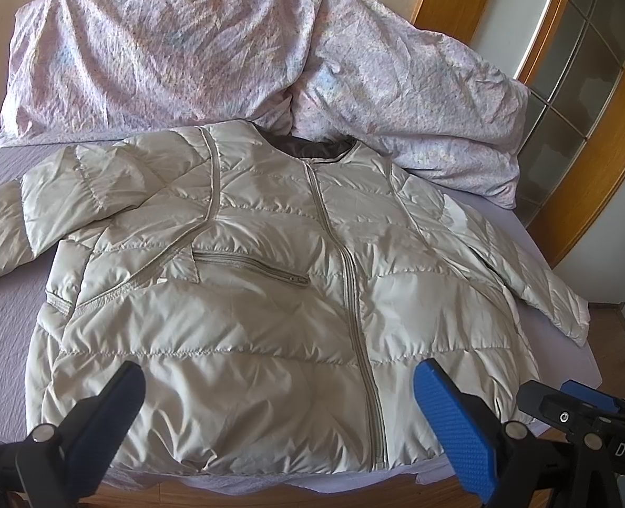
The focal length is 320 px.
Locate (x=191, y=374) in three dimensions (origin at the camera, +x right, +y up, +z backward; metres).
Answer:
(-0.084, -0.084, -0.204)

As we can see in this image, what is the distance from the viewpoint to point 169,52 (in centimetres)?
41.4

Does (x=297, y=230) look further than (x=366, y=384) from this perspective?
Yes

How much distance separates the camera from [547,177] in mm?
1284

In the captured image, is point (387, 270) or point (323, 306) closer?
point (323, 306)

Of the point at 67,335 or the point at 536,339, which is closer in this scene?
the point at 67,335

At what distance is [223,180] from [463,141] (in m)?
0.515

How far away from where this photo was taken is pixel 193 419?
178mm

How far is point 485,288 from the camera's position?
386 millimetres

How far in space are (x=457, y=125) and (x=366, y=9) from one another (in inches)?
11.61

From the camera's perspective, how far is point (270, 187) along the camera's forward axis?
1.405 feet

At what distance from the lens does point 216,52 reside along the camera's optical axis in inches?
17.74

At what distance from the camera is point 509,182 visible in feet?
2.221

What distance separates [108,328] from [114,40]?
18.73 inches

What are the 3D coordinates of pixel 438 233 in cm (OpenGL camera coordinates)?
(18.9, 3.2, -45.8)

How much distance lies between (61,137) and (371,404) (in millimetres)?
608

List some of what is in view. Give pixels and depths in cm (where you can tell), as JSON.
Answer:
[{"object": "pale beige quilted jacket", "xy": [262, 310], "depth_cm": 26.7}, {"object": "glazed wooden door", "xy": [588, 79]}]

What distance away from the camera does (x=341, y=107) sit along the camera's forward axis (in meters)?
0.547
